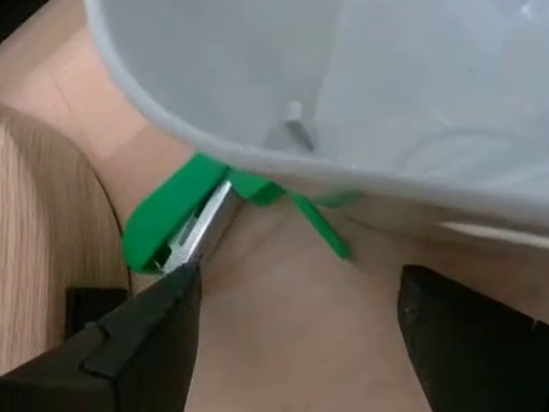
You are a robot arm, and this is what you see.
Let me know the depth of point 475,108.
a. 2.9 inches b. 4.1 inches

b

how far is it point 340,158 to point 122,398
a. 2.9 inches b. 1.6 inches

a

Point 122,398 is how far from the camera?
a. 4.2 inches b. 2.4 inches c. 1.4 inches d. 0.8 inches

b

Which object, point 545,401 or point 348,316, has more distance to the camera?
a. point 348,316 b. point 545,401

a

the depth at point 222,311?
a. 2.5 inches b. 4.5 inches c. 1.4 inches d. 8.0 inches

b

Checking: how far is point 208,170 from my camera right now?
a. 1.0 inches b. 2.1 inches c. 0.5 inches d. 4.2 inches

d

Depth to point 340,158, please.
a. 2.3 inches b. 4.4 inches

b

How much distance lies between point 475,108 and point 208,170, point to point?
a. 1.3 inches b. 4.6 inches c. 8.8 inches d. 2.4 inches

d

